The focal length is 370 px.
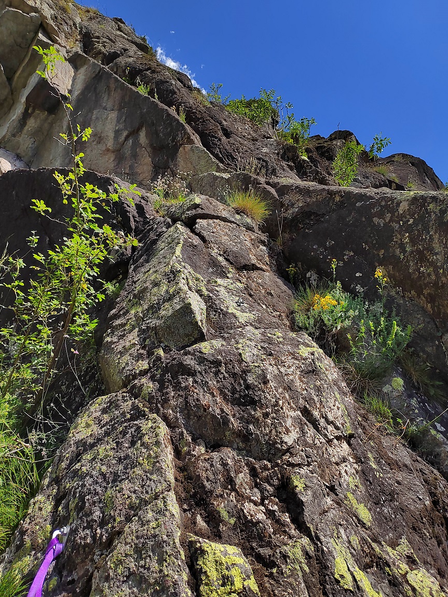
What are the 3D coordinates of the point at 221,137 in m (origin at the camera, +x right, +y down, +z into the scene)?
(-0.05, -3.51, 7.93)

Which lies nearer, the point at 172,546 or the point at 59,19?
the point at 172,546

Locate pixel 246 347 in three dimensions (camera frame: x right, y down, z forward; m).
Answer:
(0.17, 0.36, 2.74)

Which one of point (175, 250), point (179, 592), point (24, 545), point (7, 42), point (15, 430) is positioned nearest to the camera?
point (179, 592)

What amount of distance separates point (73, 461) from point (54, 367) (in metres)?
1.37

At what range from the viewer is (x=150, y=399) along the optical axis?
2.44 m

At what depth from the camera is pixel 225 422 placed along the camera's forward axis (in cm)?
232

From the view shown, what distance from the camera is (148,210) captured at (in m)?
4.80

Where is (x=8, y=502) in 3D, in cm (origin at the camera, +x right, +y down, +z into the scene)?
(-139, 132, 238)

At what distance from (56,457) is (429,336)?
136 inches

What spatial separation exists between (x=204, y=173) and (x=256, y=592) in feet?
20.8

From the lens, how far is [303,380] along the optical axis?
8.79 ft

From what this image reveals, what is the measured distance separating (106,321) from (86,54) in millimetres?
11233

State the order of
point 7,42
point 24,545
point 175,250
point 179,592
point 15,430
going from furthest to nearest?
1. point 7,42
2. point 175,250
3. point 15,430
4. point 24,545
5. point 179,592

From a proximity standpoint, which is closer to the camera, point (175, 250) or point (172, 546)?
point (172, 546)

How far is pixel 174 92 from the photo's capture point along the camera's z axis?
29.2 ft

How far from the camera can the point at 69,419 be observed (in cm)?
305

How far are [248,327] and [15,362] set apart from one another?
6.69 ft

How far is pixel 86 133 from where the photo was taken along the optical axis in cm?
295

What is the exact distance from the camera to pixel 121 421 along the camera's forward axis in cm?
237

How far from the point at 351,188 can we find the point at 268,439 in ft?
11.8

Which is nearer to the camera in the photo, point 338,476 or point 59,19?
point 338,476

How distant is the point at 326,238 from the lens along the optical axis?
4.46m
